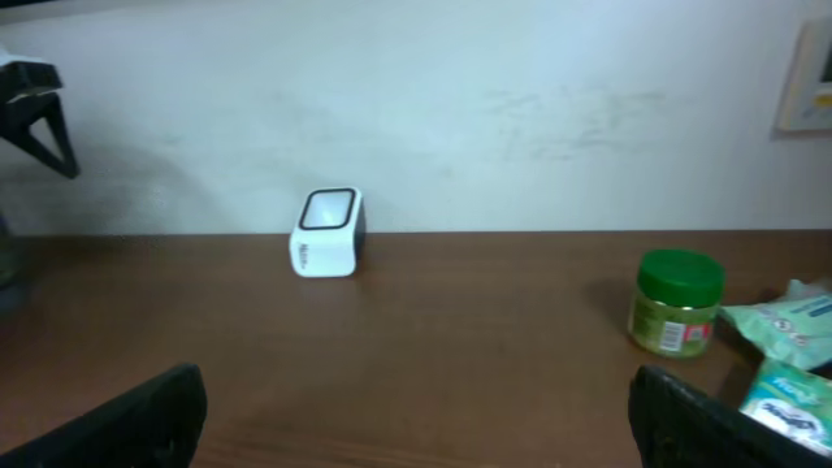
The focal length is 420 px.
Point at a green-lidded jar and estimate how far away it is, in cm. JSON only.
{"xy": [674, 311], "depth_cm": 36.6}
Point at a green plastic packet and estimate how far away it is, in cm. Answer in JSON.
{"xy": [787, 403], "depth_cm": 30.4}
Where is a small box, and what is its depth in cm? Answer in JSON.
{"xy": [330, 228], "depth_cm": 57.6}
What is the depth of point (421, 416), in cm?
36.5
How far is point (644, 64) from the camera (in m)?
0.53
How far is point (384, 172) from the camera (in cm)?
65.7
